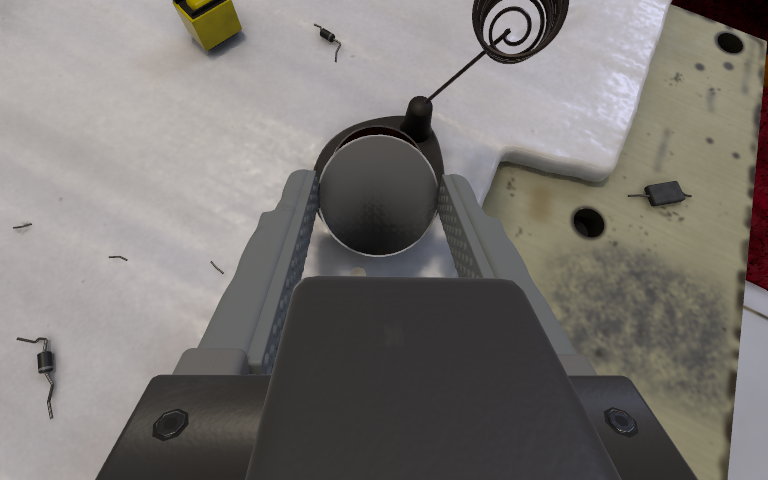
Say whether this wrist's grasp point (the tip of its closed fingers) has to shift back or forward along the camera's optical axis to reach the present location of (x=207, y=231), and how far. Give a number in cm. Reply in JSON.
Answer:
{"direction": "forward", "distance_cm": 3.5}

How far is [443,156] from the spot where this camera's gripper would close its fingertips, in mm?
72

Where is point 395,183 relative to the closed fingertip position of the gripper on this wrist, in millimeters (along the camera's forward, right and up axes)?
(-3, 7, 2)

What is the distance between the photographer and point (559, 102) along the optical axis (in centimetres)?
23.9

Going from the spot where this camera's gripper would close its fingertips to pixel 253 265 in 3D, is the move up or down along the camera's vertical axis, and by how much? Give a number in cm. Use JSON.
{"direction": "down", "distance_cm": 2.9}

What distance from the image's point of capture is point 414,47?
0.809 feet

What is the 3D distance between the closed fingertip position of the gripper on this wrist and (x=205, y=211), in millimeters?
102

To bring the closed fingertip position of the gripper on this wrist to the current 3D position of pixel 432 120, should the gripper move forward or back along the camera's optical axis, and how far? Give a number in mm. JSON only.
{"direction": "forward", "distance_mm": 63}

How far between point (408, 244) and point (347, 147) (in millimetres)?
49

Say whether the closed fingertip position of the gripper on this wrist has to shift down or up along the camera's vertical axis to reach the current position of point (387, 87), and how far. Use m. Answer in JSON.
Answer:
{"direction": "up", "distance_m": 0.072}

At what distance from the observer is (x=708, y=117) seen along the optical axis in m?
0.26

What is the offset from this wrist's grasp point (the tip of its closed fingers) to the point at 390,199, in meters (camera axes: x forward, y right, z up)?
(-0.002, 0.005, -0.004)

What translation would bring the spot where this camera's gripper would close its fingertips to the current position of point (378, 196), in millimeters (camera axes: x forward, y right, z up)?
(-2, 0, -3)

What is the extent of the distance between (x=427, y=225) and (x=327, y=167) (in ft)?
0.16

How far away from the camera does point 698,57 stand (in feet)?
0.91

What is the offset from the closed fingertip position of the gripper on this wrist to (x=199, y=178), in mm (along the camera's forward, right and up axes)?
(45, -100, 12)

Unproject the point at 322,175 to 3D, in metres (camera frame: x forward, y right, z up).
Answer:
(0.162, -0.026, 0.027)

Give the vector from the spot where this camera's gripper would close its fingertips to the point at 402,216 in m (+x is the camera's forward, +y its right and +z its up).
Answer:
(0.000, 0.010, -0.012)

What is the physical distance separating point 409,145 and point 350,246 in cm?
5.0

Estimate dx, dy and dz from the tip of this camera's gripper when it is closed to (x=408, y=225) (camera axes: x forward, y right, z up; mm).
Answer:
(1, 13, -16)
